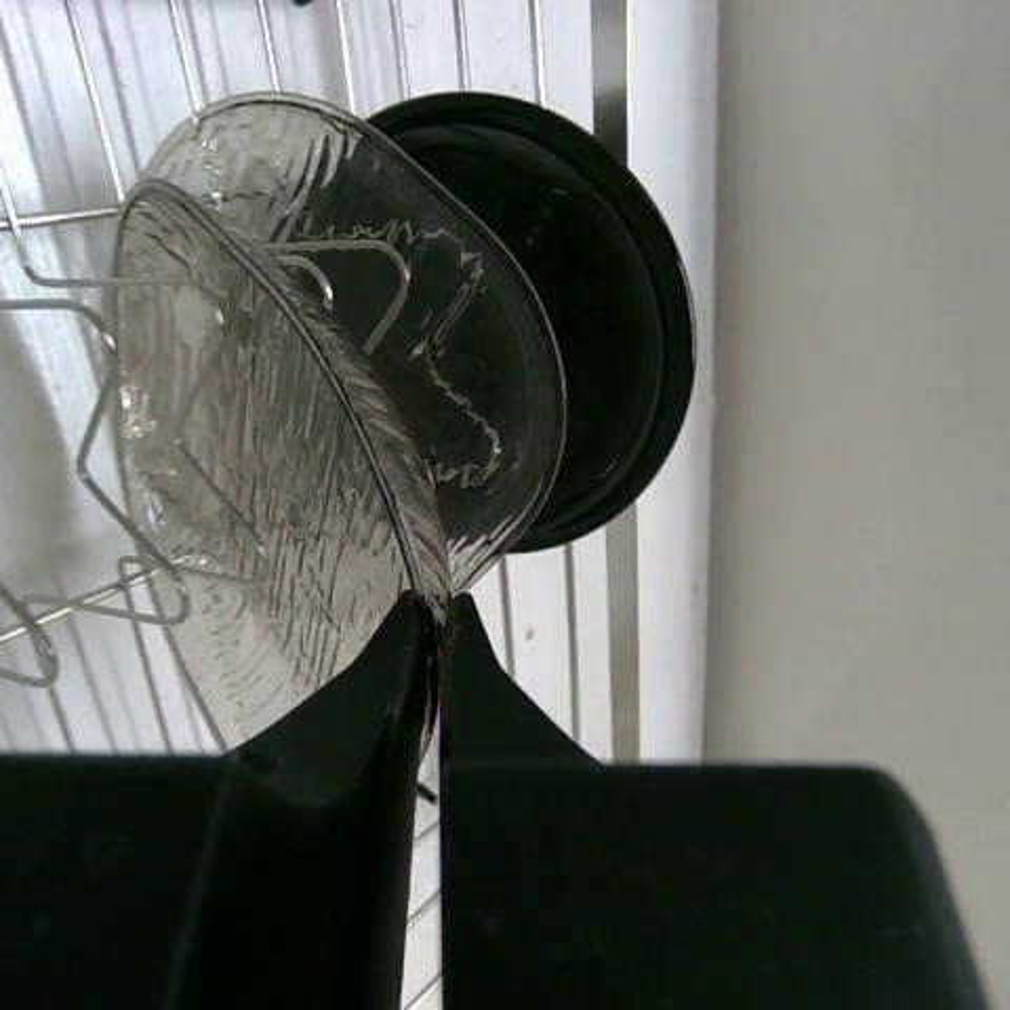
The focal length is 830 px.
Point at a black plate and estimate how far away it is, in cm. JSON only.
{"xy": [577, 219], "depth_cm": 23.9}
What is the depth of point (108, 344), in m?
0.258
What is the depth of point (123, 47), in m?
0.249
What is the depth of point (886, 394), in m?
0.523
